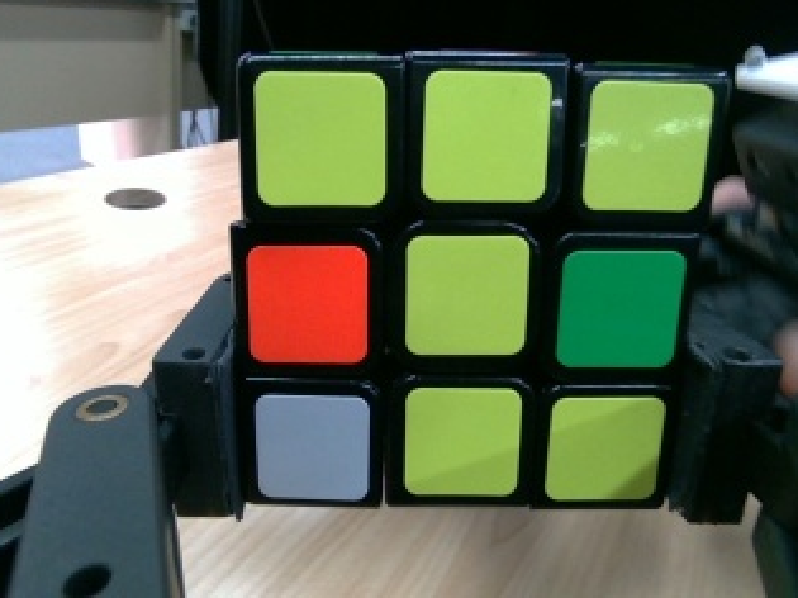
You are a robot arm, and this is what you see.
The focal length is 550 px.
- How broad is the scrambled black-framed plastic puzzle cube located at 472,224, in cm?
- 6.2 centimeters
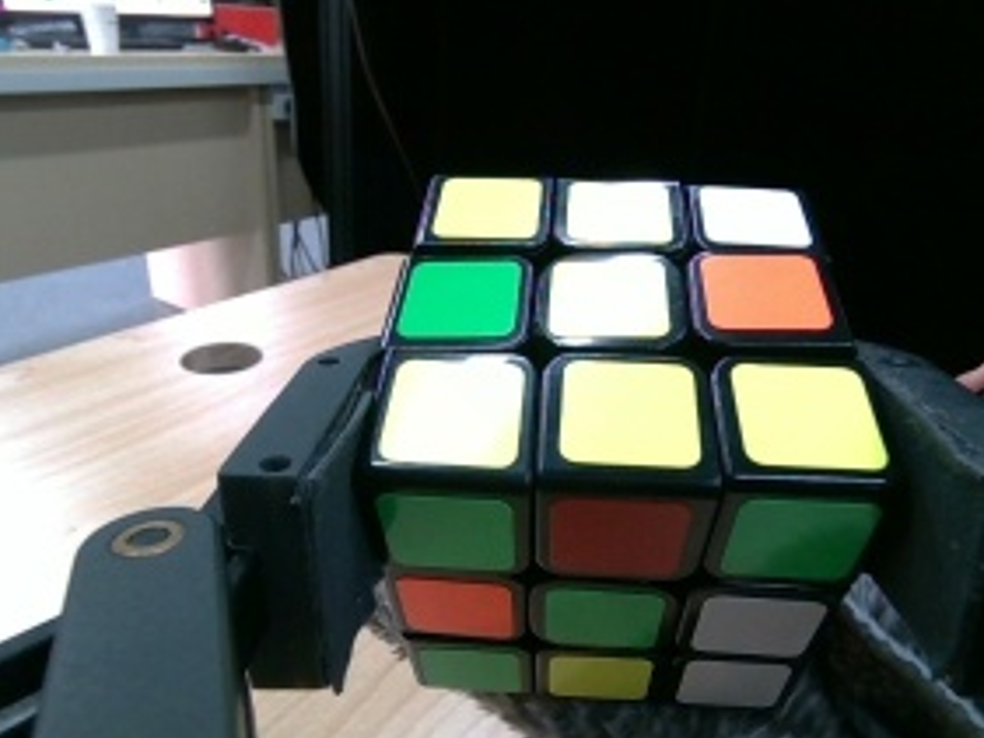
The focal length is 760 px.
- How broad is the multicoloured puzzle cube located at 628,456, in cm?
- 5.7 centimeters
